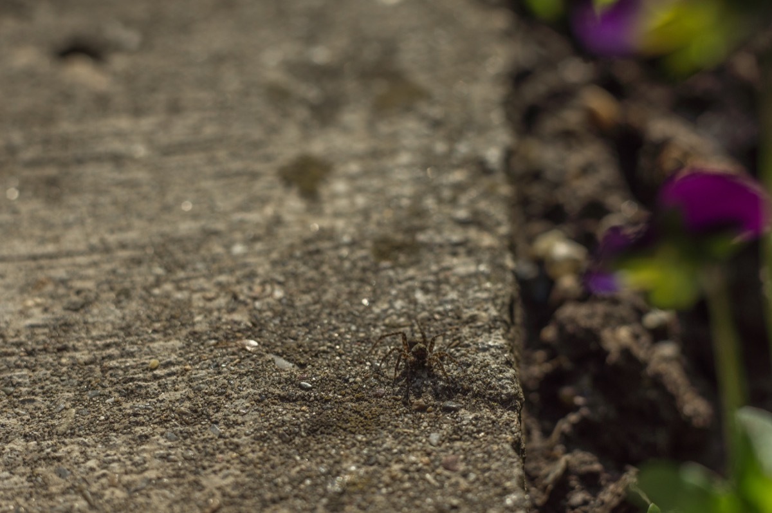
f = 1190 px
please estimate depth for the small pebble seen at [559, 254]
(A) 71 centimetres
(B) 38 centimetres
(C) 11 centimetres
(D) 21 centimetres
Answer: (D)
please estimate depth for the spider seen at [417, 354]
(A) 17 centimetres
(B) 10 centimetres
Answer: (A)
